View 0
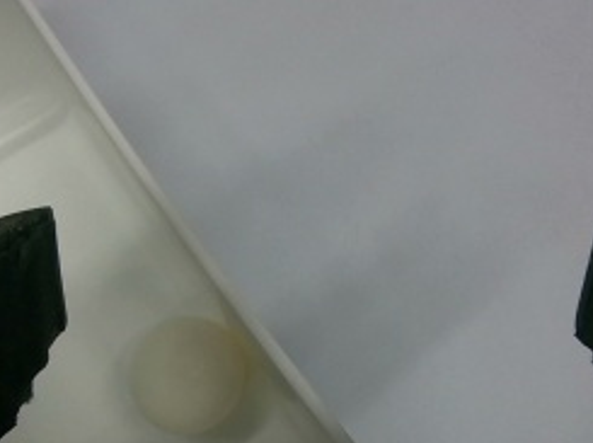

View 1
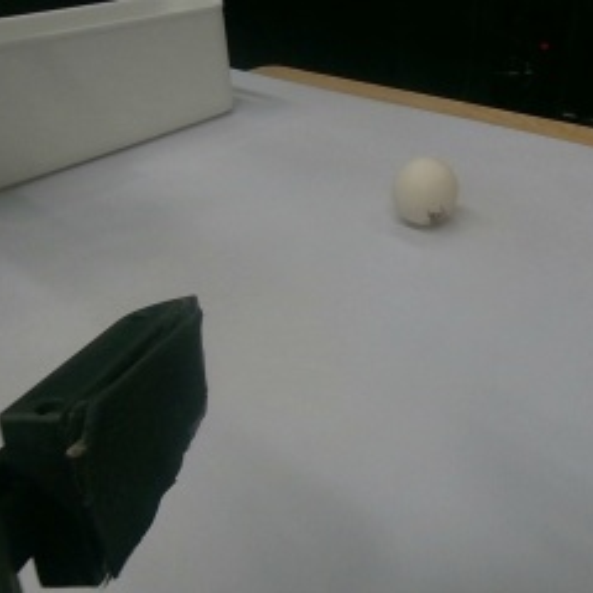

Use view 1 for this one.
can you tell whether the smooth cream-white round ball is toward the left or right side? right
